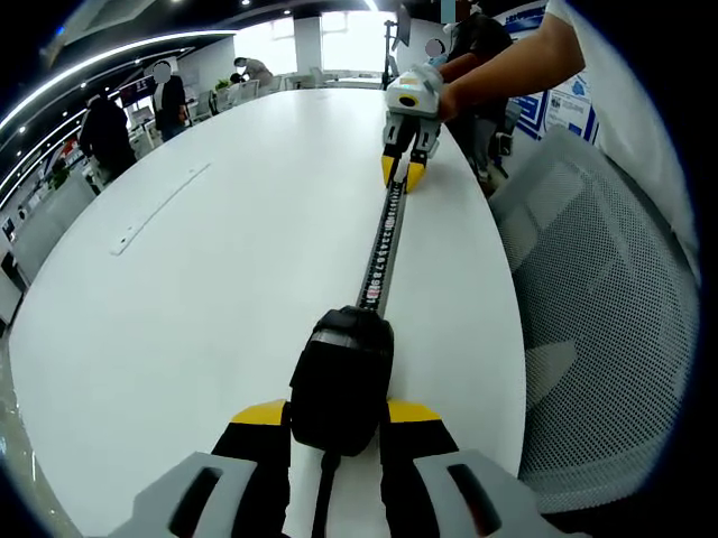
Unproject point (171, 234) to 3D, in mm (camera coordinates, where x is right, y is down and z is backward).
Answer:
(-268, -73, -284)

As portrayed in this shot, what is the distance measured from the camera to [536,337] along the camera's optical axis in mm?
195

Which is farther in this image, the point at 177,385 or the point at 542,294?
the point at 542,294

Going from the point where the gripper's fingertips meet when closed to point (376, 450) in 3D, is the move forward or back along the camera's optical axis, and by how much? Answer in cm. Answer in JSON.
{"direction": "forward", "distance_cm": 2.6}

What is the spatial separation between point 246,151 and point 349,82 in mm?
2731

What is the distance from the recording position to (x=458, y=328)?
0.202 m

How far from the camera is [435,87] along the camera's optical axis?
232 mm

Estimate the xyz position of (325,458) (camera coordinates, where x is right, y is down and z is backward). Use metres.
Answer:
(-0.015, 0.124, -0.134)

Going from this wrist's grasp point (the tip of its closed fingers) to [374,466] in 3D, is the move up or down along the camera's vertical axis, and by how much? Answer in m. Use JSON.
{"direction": "down", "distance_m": 0.074}

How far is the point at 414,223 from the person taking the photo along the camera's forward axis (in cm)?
29.1

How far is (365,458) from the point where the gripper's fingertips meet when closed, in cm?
7.3

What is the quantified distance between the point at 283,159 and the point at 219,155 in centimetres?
21.3

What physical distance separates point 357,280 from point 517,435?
0.217 metres

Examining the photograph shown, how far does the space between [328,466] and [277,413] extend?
86 mm

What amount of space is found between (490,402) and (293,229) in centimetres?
28.0

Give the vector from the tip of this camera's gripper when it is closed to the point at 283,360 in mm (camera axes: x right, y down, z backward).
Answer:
(-57, 5, -68)

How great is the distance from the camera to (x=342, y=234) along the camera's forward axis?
0.899ft

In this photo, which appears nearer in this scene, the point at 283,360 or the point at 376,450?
the point at 376,450

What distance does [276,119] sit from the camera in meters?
0.655

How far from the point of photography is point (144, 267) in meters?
0.245

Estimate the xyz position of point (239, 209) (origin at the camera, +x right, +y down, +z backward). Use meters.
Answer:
(-0.158, -0.108, -0.312)

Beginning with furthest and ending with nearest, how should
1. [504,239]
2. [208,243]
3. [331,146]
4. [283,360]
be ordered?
1. [331,146]
2. [504,239]
3. [208,243]
4. [283,360]

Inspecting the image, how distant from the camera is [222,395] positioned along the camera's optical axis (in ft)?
0.531

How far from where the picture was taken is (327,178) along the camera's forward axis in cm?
35.9

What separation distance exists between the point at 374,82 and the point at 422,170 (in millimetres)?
2734

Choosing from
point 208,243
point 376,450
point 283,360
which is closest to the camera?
point 376,450

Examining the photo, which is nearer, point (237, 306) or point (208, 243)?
point (237, 306)
